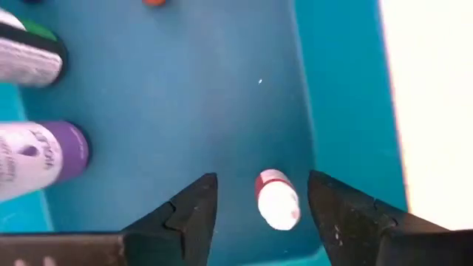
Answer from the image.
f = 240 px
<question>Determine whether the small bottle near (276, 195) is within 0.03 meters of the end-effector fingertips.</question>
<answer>yes</answer>
